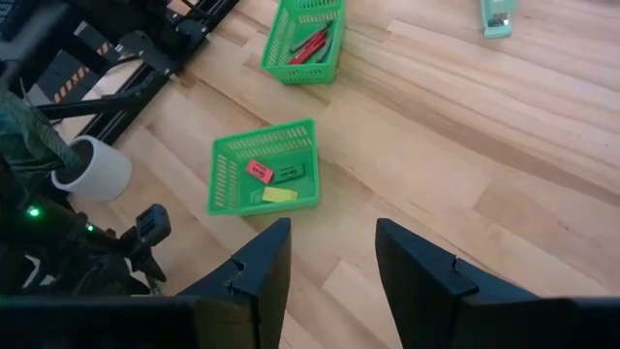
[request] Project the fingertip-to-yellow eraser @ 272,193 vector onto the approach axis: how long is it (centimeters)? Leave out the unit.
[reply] 31.1
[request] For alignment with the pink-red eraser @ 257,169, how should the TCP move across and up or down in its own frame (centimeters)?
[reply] 8.4 left, then 9.9 down
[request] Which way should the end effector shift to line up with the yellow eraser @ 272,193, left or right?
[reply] left
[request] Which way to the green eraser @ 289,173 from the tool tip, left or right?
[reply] left
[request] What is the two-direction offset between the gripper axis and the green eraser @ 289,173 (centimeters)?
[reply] 3.5 left, then 9.9 down
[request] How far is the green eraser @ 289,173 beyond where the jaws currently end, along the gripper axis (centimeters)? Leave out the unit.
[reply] 33.0
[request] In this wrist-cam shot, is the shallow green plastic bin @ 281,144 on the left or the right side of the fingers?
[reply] left
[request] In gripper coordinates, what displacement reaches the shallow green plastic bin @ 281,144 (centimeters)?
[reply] 4.7 left, then 6.1 down, then 34.5 forward
